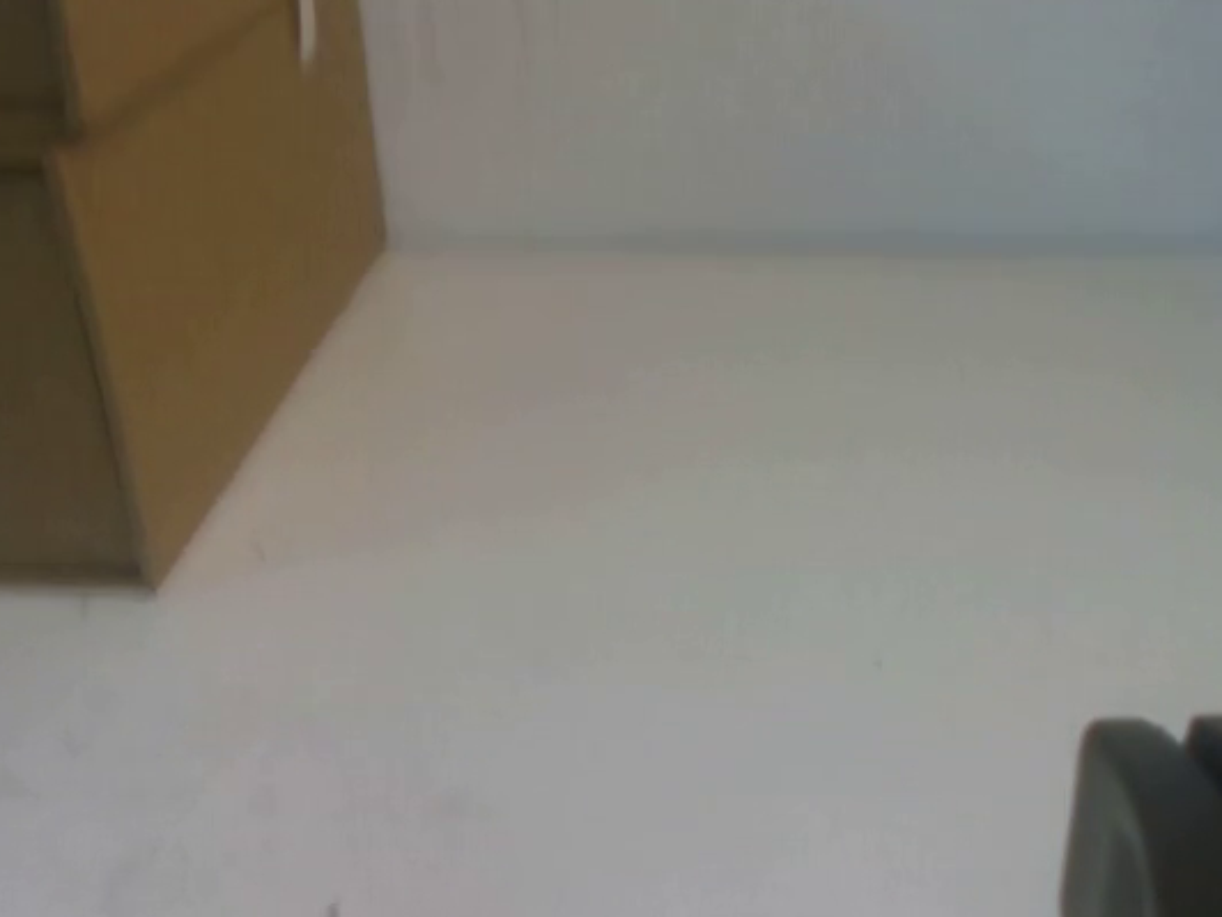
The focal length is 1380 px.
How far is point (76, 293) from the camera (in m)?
0.43
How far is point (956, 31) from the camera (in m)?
0.69
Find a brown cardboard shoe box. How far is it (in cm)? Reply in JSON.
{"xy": [134, 286], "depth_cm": 46.4}
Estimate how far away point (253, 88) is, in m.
0.56
